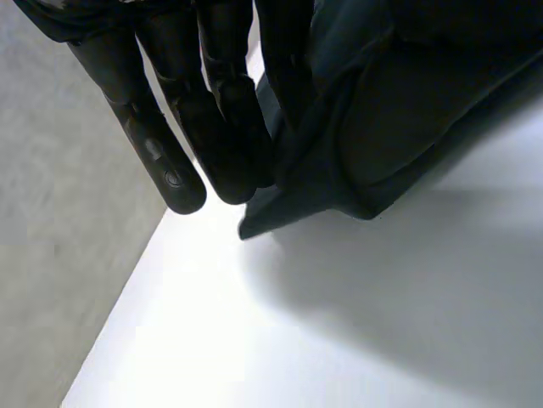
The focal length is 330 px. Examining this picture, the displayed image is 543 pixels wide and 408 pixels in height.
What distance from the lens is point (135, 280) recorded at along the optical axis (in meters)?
0.44

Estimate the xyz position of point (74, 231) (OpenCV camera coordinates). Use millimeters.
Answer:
(-265, 33, 442)

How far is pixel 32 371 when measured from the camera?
0.41 metres

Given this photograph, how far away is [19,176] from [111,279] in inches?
6.87

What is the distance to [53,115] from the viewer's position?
435 millimetres

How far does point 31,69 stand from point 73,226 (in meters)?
0.21

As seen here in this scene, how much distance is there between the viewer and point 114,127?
474 mm

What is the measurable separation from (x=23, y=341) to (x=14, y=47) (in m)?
0.37

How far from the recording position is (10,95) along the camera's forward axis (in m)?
0.41

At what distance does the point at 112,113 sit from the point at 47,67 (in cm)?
9.2

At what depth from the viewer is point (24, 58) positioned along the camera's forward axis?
0.42 meters

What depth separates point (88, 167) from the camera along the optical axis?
45.4 centimetres

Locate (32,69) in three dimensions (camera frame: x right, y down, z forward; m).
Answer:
(-0.309, -0.177, 0.425)

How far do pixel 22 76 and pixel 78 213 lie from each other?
0.19 m

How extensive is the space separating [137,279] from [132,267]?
0.168 ft

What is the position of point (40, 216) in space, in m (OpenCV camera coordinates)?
(-0.297, 0.012, 0.423)

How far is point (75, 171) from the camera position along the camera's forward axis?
1.462 feet

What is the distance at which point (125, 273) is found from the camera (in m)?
0.47
